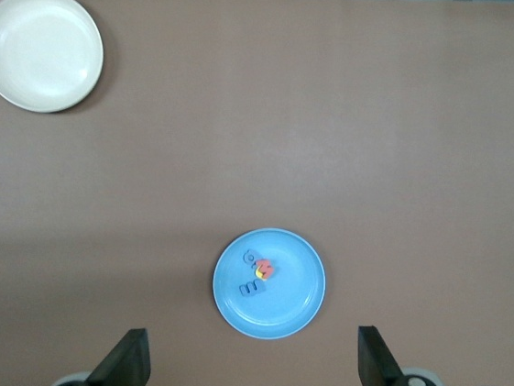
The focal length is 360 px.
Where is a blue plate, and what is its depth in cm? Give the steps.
Location: (272, 307)
Edge pixels: (213, 283), (324, 283)
Size in the image = 324 - 213 = 111 px
Real size ≈ 19.6 cm
Depth = focal length · real size / size in the image = 360 · 19.6 / 111 = 63.6 cm
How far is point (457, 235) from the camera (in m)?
0.665
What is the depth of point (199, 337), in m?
0.644
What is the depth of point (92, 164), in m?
0.619
